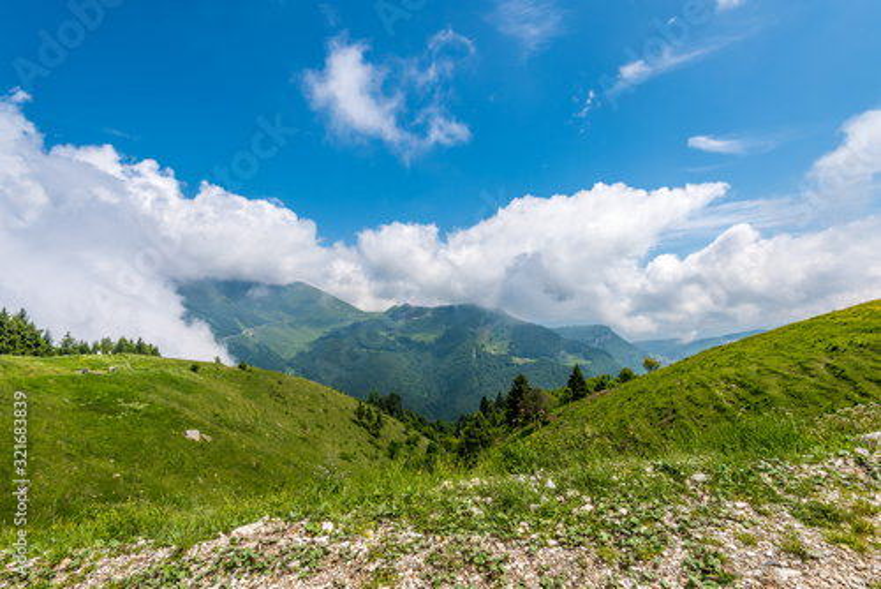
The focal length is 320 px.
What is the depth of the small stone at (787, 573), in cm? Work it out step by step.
Edge pixels: (773, 572), (801, 574)
True size ≈ 36.6 cm
Apparent size = √((801 - 773)² + (574 - 572)²) = 28 px
Depth = focal length · true size / apparent size = 320 · 36.6 / 28 = 418.3 cm
